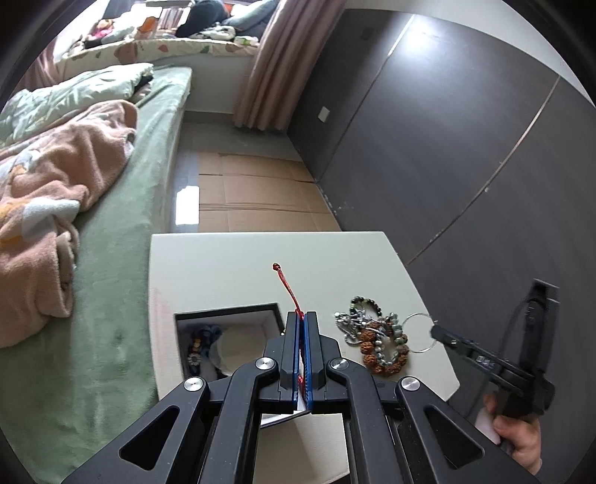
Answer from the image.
in the picture how much farther away the small white table seen at (224, 268) is than the green bed seen at (112, 298)
Report lengths in cm. A rough figure will do. Use a full sentence.
Answer:
Subtracting the depth of the green bed seen at (112, 298) from that of the small white table seen at (224, 268) gives 9 centimetres.
in the picture how much farther away the surface at (242, 301) is than the open black jewelry box seen at (227, 311)
Report lengths in cm. A rough figure will do. Use a full sentence.
Answer:
Subtracting the depth of the open black jewelry box seen at (227, 311) from that of the surface at (242, 301) gives 7 centimetres.
in the picture how much farther away the surface at (209, 93) is than the surface at (159, 215)
Report lengths in cm. A rough figure will do. Use a full sentence.
Answer:
Subtracting the depth of the surface at (159, 215) from that of the surface at (209, 93) gives 80 centimetres.
in the picture how much farther away the surface at (219, 93) is than the surface at (255, 308)
Report lengths in cm. A rough figure will do. Use a full sentence.
Answer:
Subtracting the depth of the surface at (255, 308) from that of the surface at (219, 93) gives 101 centimetres.
in the picture how much farther away the surface at (192, 126) is than the surface at (165, 353)
Report lengths in cm. A rough figure will do. Use a full sentence.
Answer:
Subtracting the depth of the surface at (165, 353) from that of the surface at (192, 126) gives 109 centimetres.
How far is it from the small white table seen at (224, 268) over to the open black jewelry box seen at (227, 311) (cm)? A rough figure will do. Use a full sentence.
Answer:
The straight-line distance between the small white table seen at (224, 268) and the open black jewelry box seen at (227, 311) is 10 centimetres.
Can you measure the surface at (219, 93) to the green bed seen at (112, 298) (cm)? A rough figure will do. Use a full sentence.
Answer:
Measured in 3D, the distance from the surface at (219, 93) to the green bed seen at (112, 298) is 161 centimetres.
